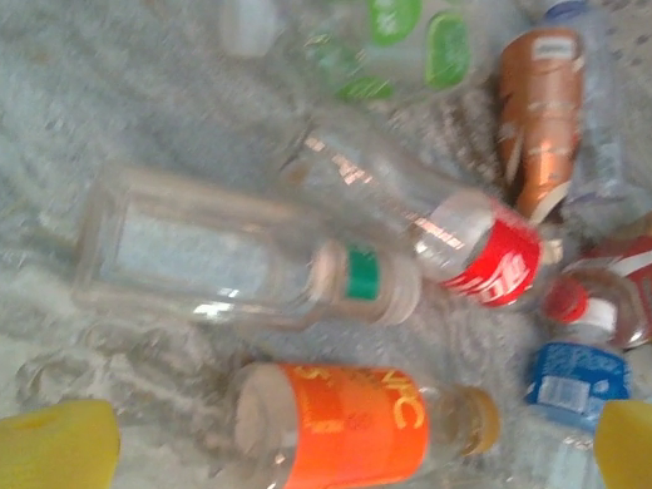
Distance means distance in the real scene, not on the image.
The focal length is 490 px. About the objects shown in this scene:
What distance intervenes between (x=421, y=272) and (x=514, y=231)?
0.193 feet

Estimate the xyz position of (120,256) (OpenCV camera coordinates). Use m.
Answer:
(-0.074, 0.004, 0.182)

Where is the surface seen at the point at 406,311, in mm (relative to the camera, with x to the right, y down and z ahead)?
(43, 35, 259)

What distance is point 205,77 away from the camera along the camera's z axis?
26.4 cm

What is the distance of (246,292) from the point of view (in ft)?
0.686

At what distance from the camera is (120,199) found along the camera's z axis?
0.615 ft

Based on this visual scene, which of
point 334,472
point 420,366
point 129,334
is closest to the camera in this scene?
point 334,472

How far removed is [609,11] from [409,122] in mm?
299

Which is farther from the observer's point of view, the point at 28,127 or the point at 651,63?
the point at 651,63

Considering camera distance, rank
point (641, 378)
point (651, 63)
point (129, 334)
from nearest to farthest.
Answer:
1. point (129, 334)
2. point (641, 378)
3. point (651, 63)

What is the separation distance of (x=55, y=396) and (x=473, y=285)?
219 millimetres

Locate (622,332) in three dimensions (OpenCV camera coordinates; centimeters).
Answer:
(22.1, 6.6, 35.4)

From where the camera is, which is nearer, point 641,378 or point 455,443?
point 455,443

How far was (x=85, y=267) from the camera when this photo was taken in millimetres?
190

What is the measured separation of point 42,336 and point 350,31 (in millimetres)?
203

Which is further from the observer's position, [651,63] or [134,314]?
[651,63]

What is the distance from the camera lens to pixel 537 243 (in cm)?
29.1

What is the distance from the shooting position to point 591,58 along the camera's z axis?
14.61 inches

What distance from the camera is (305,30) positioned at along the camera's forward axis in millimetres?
248

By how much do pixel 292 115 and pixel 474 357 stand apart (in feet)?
0.669

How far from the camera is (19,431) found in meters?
0.078

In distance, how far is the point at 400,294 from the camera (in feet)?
0.830

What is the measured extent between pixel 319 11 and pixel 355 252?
0.126m
